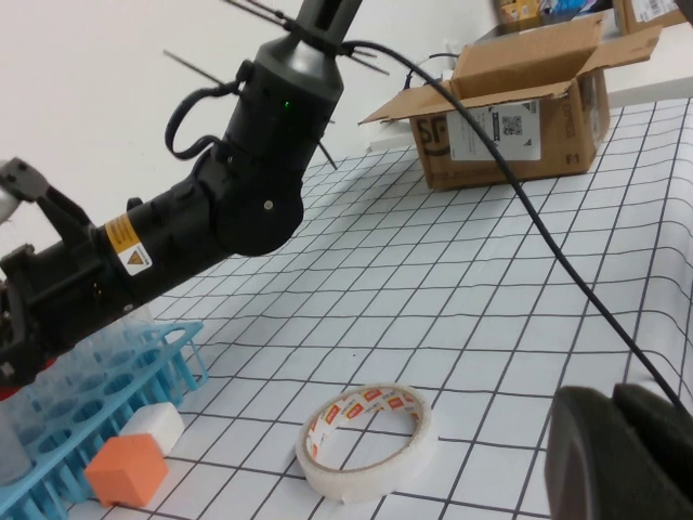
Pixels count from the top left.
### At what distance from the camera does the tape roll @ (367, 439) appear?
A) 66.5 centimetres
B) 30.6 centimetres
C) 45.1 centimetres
C

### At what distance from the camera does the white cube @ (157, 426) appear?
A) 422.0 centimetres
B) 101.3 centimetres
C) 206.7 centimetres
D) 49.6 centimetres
D

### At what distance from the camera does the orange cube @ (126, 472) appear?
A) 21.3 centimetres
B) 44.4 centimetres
B

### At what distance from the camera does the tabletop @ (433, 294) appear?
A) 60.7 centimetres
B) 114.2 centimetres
A

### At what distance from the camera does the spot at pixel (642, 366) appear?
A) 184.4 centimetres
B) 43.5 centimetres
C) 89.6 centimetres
B

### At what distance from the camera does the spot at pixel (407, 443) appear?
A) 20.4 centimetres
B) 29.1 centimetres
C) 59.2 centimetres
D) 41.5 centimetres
D

